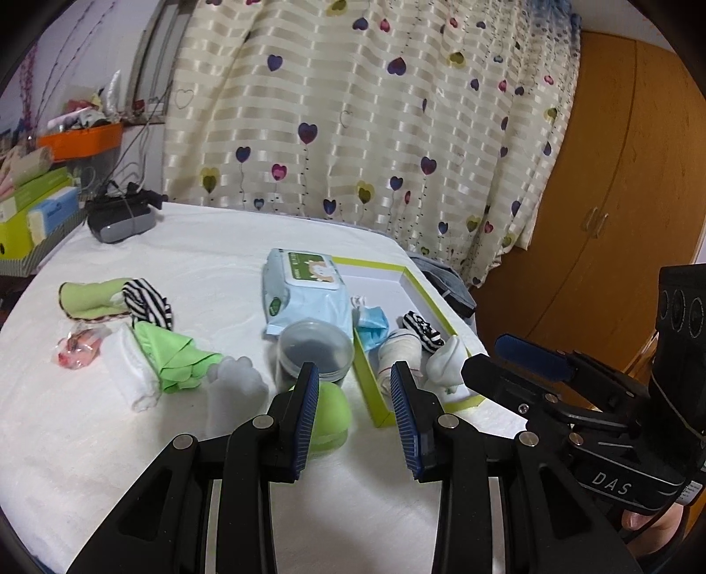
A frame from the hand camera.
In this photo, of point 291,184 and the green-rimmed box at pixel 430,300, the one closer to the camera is the green-rimmed box at pixel 430,300.
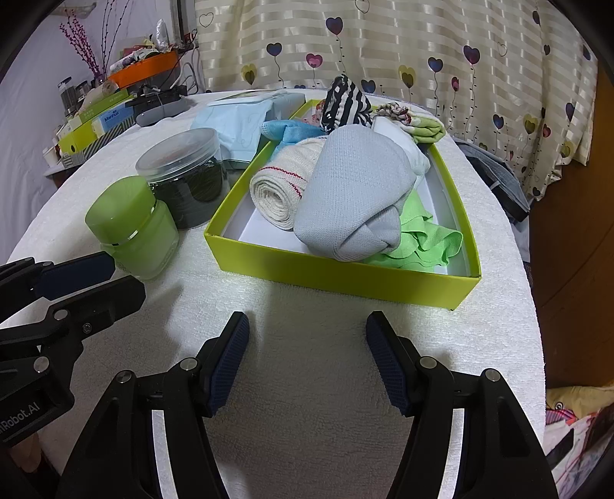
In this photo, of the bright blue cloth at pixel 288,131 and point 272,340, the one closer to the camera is point 272,340.
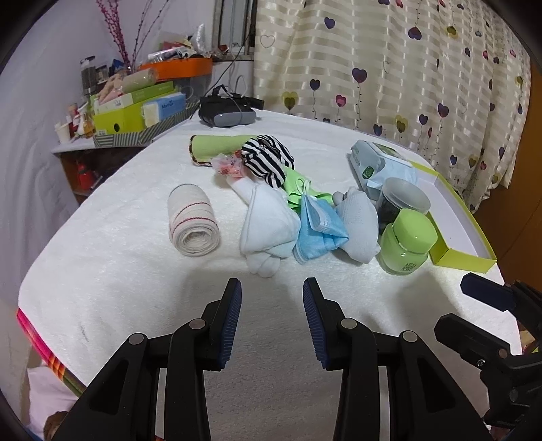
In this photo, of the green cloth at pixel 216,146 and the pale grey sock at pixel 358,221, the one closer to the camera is the pale grey sock.
